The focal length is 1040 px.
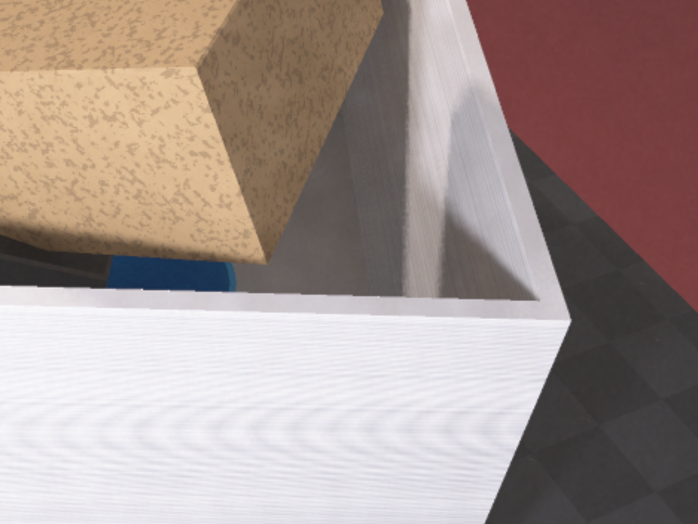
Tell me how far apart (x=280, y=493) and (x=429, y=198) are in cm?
16.5

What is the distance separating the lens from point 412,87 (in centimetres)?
53.4

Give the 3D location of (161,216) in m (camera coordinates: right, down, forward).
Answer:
(-0.065, -0.016, 0.358)

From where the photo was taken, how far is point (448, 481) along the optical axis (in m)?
0.398

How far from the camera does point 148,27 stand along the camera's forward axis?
328mm

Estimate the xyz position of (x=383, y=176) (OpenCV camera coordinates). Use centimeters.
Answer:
(1.9, -4.9, 60.4)

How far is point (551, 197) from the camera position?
729mm

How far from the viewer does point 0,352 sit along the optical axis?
32.3 centimetres

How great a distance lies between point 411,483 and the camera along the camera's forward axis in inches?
15.60

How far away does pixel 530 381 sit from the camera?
1.174ft

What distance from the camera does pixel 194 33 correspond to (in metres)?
0.319
